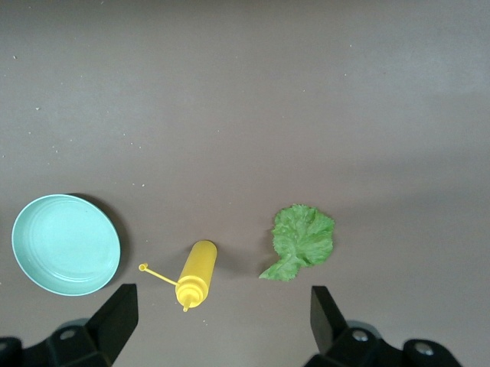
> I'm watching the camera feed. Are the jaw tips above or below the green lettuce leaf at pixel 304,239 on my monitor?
Below
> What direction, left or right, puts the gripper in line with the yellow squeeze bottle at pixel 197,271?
Left
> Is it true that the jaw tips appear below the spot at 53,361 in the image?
No
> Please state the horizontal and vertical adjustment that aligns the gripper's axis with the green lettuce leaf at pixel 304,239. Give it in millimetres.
119mm to the right; 84mm down
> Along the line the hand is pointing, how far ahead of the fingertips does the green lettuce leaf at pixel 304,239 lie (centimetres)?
36.7cm
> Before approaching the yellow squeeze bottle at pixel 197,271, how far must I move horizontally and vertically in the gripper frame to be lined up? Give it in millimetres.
59mm to the left; 100mm down
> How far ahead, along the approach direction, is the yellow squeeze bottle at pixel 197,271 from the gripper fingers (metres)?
0.266m
